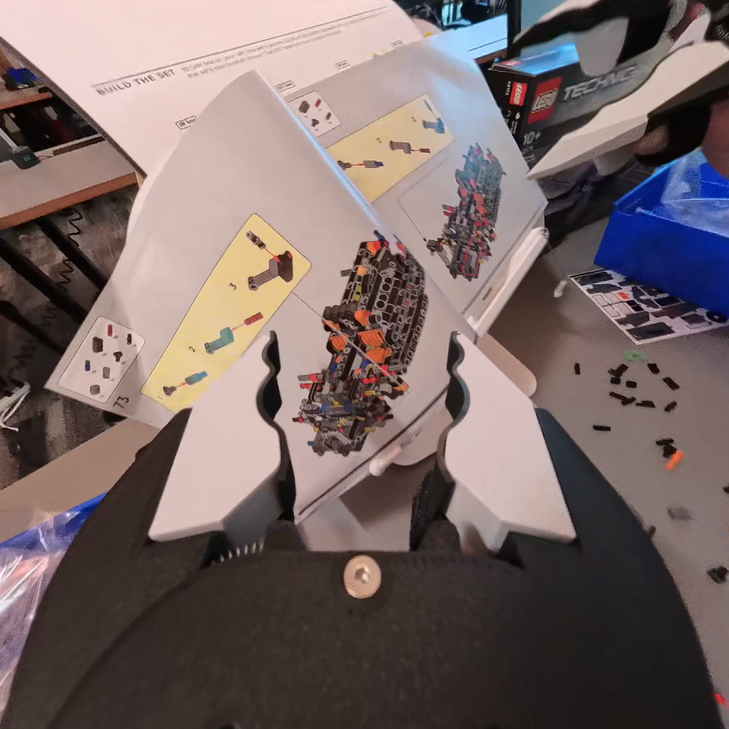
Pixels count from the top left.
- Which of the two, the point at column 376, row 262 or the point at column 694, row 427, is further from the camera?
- the point at column 694, row 427
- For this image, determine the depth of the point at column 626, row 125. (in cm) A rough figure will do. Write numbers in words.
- nineteen centimetres
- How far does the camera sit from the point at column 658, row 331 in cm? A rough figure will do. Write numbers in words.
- forty-three centimetres
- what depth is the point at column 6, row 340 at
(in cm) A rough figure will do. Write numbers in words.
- one hundred seventy-eight centimetres
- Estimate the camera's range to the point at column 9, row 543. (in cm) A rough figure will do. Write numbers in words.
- twenty-four centimetres
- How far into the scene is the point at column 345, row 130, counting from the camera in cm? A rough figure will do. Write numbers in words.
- twenty-one centimetres
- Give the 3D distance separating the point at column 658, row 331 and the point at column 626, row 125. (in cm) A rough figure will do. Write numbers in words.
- thirty-six centimetres
